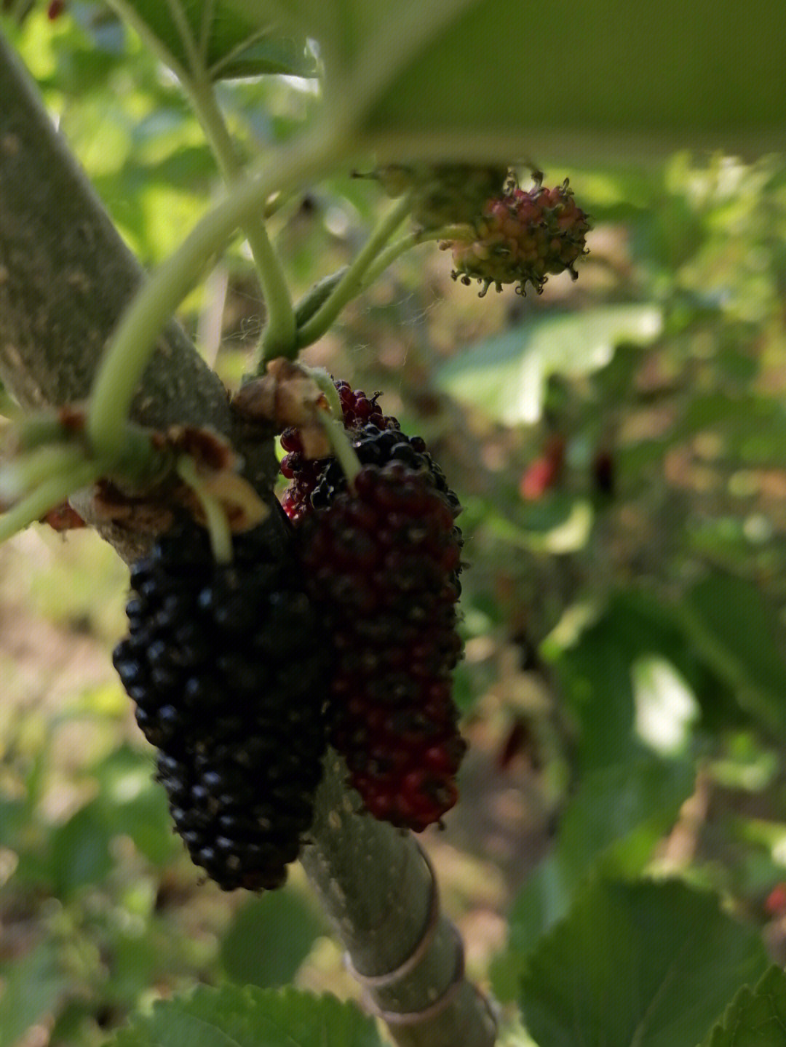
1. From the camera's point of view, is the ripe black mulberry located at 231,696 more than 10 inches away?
No.
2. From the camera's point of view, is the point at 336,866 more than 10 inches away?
No.
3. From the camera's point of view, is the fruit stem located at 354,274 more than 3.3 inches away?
Yes.
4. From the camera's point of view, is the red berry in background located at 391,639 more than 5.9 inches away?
No.
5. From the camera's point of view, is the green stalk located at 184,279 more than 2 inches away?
Yes.
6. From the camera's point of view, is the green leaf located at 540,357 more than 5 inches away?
Yes.
